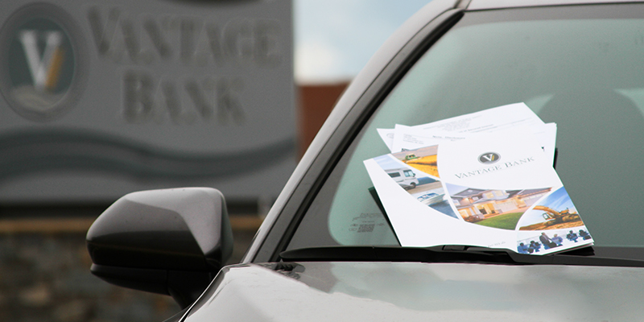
1. Does the car side mirror at pixel (163,241) stretch wider than 0.42 ft? Reply YES or NO.
YES
2. How distant is the car side mirror at pixel (163,241) from the white paper at pixel (472,122)?
My estimate is 1.5 ft.
